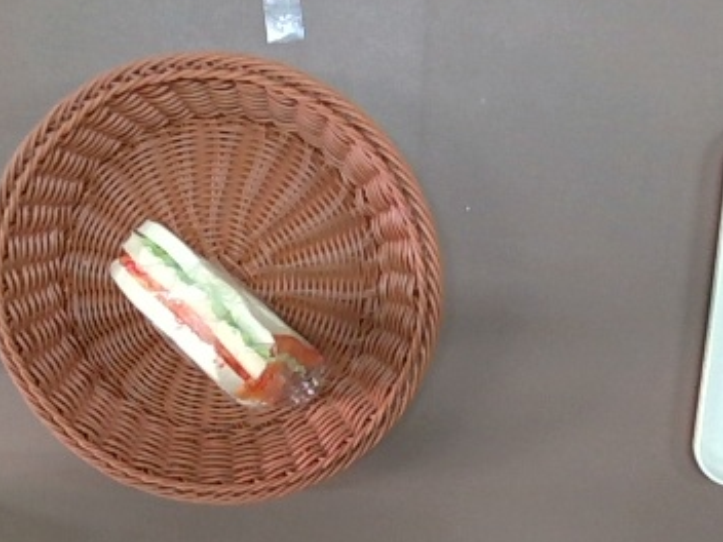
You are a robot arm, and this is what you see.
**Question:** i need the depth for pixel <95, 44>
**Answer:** Looking through the camera, pixel <95, 44> is about 53.7 cm away.

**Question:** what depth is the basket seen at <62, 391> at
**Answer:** The z-distance from the camera to the basket seen at <62, 391> is 52.9 cm.

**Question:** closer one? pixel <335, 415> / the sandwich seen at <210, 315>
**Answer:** Between pixel <335, 415> and the sandwich seen at <210, 315>, the one more in the foreground is the sandwich seen at <210, 315>.

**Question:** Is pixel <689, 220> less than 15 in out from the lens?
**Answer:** no

